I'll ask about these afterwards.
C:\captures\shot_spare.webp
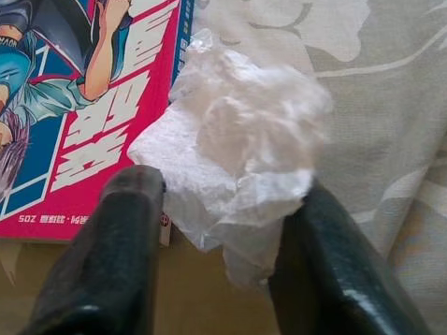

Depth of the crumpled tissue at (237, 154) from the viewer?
Around 0.092 metres
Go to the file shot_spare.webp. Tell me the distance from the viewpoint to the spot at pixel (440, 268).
Around 0.115 metres
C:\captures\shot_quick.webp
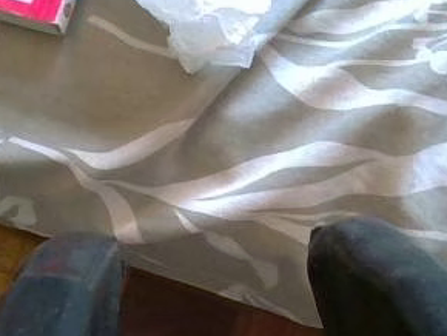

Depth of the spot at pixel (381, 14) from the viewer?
Around 0.274 metres
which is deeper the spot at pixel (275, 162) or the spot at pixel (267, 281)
The spot at pixel (267, 281)
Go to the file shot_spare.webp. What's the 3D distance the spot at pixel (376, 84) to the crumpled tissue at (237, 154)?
Around 0.069 metres
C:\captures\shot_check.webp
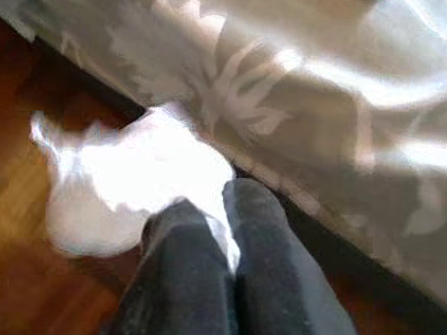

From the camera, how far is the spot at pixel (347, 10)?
Around 0.255 metres
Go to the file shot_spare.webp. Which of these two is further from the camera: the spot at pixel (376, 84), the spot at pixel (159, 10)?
The spot at pixel (159, 10)
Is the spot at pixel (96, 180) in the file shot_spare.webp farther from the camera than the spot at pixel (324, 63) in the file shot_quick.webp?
No
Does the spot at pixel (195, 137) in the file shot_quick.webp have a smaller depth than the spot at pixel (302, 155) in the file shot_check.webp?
Yes
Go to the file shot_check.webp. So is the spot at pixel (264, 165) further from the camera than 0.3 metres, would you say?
Yes
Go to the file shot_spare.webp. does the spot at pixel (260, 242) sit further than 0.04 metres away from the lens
Yes
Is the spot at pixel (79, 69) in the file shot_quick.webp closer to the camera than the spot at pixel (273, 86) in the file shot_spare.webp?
No
